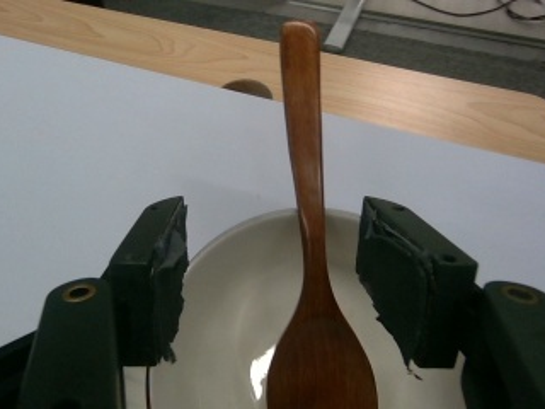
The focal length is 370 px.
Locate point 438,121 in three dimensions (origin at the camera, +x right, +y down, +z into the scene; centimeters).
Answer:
(13.4, -6.8, 31.3)

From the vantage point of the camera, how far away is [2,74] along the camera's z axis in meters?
0.304

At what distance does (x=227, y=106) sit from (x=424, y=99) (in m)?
0.170

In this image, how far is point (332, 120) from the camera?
28.1 cm

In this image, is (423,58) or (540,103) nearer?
(540,103)

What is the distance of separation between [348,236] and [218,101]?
18.5cm

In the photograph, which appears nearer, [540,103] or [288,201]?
[288,201]

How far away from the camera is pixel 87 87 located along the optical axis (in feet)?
0.976

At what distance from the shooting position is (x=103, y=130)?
0.893ft

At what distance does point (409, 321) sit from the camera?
0.269 feet

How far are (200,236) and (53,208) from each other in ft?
0.334

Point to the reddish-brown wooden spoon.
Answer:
(304, 171)

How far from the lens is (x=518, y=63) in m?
1.377

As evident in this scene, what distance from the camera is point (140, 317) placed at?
0.071 m

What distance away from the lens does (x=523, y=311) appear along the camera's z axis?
68 millimetres

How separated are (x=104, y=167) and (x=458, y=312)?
0.241 metres

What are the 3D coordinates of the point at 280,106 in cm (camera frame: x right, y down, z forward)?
(0.5, -7.6, 28.9)

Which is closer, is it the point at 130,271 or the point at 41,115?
the point at 130,271

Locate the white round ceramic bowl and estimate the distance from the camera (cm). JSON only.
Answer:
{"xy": [222, 316], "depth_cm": 16.3}
